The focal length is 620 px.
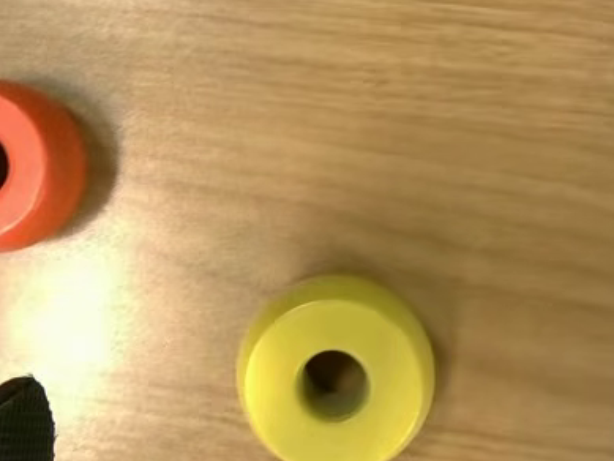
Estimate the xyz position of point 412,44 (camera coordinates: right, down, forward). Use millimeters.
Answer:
(28, -49, 157)

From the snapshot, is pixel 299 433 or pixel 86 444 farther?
pixel 86 444

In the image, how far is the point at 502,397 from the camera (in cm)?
16.5

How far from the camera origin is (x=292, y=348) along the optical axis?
0.148m

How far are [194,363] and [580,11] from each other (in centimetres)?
13.9

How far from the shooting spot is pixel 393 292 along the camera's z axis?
164 mm

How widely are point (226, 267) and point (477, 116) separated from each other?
0.078 metres

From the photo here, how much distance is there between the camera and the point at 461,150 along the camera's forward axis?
0.522 feet

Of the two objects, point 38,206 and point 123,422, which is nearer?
point 38,206

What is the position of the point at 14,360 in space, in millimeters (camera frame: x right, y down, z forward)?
(-81, 36, 176)

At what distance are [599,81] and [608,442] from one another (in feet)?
0.317

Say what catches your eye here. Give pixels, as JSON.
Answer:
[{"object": "yellow ring", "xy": [270, 382]}]

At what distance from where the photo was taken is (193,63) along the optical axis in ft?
0.535

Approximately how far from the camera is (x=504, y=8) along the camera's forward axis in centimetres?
15.4

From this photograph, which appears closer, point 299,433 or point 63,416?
point 299,433

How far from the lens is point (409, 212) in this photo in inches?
6.38

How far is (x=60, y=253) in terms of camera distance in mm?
172

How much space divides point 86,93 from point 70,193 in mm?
29
